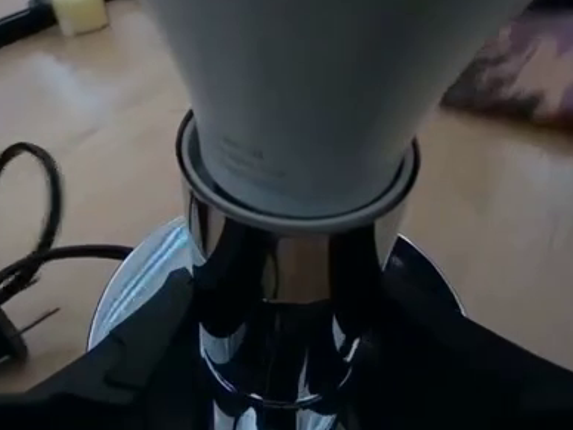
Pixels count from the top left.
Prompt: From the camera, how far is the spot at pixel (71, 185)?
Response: It's 0.237 metres away.

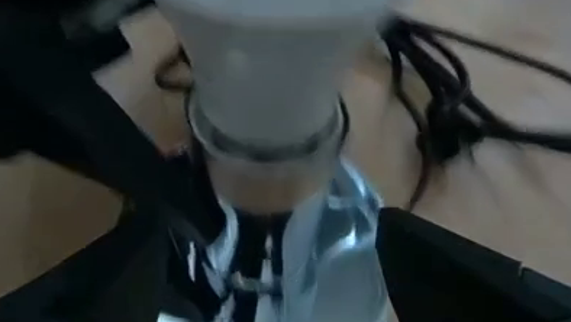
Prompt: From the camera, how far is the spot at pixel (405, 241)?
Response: It's 0.096 metres away.

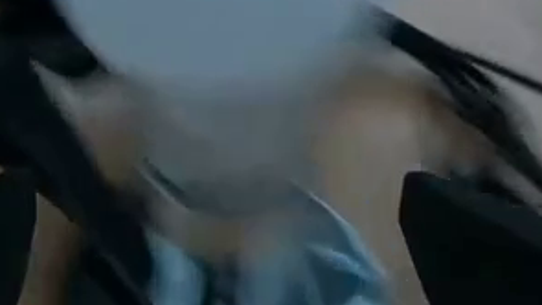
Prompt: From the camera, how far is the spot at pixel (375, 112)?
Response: It's 0.272 metres away.

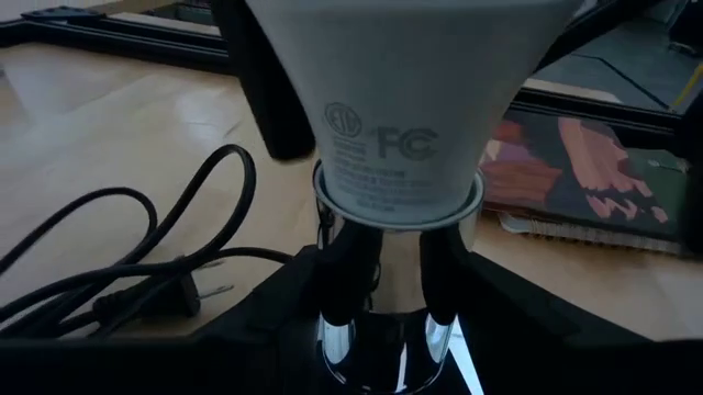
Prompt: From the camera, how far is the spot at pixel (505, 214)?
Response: It's 0.221 metres away.

